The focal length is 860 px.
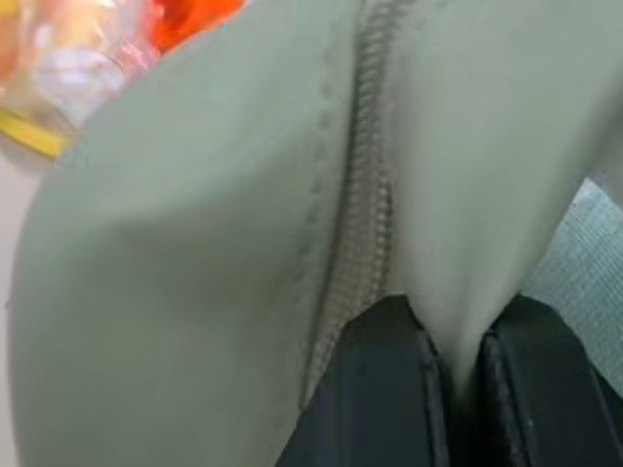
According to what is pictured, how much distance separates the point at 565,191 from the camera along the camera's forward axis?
89 millimetres

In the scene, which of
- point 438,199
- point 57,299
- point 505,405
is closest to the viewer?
point 505,405

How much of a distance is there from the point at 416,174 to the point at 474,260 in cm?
1.4

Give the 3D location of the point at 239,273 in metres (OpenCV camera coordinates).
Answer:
(-0.009, 0.005, 0.103)

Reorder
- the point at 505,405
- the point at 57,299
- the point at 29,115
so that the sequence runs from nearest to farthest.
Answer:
the point at 505,405
the point at 57,299
the point at 29,115

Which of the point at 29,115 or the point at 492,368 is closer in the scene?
the point at 492,368

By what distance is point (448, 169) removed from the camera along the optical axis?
9.2 cm

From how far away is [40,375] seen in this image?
0.12 m

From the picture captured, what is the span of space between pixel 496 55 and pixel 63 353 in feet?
0.22

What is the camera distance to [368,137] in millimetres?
101

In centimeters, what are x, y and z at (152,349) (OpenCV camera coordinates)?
(-2.0, 1.5, 10.8)

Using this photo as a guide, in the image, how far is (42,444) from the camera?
117mm

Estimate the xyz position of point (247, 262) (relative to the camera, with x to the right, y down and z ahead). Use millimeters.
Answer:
(-7, 3, 103)

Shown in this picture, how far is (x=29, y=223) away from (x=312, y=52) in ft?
0.15

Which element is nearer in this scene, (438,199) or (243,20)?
(438,199)

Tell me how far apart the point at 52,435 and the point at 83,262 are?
0.03 m

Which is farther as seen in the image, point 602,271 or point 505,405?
point 602,271

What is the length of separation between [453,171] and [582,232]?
2.2 cm

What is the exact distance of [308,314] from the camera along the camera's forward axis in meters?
0.10

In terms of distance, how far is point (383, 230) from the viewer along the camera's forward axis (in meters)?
0.10

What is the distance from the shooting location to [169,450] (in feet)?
0.36

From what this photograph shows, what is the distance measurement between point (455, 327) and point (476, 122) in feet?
0.08

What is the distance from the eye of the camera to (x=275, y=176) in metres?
0.10
